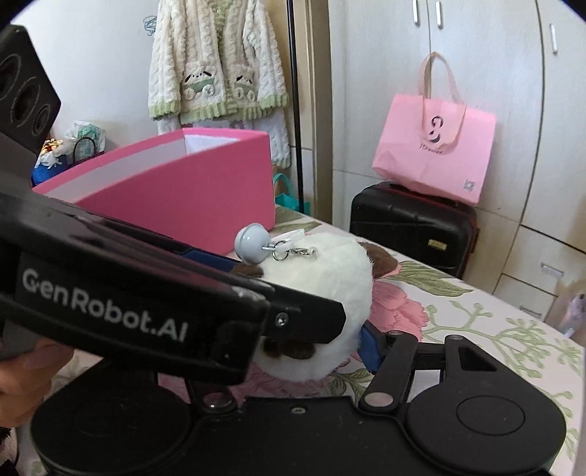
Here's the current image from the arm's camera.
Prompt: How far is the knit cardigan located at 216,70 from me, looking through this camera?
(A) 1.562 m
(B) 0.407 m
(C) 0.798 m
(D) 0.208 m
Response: C

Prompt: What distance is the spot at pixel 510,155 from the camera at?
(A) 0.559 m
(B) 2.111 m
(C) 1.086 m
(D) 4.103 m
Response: A

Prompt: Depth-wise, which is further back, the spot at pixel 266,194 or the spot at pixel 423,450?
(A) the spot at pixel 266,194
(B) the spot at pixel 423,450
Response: A

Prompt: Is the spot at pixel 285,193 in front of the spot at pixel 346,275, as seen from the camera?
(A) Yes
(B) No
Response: B

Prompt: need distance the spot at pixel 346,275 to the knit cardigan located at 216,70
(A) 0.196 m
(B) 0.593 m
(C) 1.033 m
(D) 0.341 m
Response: C

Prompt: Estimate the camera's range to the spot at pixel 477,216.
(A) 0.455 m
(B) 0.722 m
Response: B

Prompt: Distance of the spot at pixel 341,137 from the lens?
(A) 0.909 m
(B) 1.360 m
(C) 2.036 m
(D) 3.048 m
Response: A

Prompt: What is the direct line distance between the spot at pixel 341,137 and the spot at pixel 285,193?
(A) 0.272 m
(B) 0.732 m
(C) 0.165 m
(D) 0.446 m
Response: D

